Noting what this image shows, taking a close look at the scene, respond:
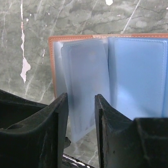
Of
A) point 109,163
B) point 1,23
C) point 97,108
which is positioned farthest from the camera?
point 1,23

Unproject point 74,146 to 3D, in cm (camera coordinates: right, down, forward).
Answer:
(-1.5, 9.4, 24.7)

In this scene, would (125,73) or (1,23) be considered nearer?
(125,73)

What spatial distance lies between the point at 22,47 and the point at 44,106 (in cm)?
10.5

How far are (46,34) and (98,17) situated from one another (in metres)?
0.072

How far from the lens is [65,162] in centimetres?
26.7

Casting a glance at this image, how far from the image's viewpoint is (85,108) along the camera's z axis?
0.155 meters

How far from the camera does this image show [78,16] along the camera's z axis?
17.8 centimetres

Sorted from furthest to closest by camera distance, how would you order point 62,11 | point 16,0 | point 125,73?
point 16,0 > point 62,11 > point 125,73

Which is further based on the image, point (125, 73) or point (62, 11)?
point (62, 11)

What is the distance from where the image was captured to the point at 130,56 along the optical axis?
144 mm

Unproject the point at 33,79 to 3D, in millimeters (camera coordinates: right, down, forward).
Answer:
(-74, -7, 238)

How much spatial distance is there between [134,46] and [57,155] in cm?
10.4

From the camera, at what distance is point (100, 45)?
0.488ft

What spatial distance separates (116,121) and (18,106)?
103 millimetres

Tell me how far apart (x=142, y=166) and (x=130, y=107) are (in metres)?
0.135

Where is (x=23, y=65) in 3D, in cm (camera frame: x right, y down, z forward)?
(-8.8, -2.7, 23.8)

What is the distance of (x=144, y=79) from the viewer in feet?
0.464

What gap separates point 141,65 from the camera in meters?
0.139

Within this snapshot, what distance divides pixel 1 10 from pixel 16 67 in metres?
0.082

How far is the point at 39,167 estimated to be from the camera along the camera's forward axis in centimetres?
6.5

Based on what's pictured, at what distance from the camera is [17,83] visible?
0.257 m

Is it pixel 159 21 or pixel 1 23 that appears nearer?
pixel 159 21
